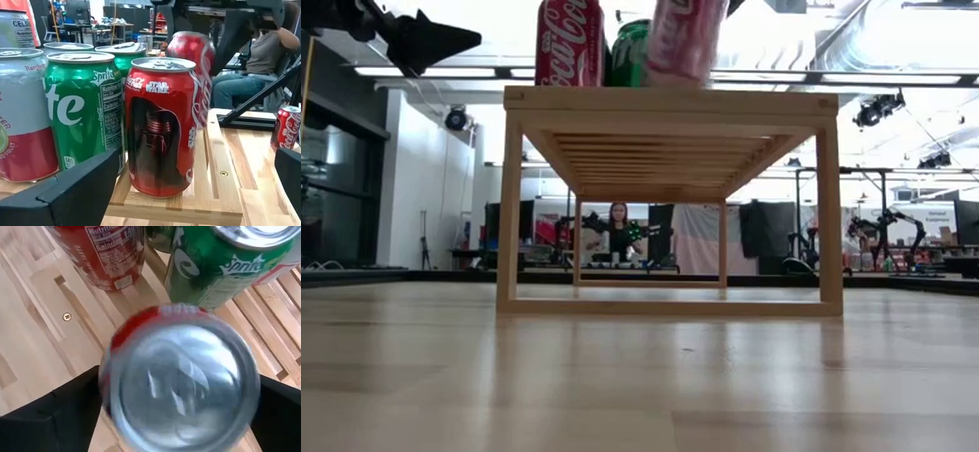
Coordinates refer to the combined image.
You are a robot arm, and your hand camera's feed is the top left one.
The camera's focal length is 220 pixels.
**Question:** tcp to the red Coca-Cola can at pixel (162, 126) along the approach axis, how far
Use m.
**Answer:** approx. 0.055 m

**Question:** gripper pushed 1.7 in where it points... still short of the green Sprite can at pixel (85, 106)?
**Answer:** yes

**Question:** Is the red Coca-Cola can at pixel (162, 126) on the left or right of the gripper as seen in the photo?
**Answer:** left

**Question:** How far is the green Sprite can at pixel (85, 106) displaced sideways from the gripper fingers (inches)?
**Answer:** left by 3.3 in

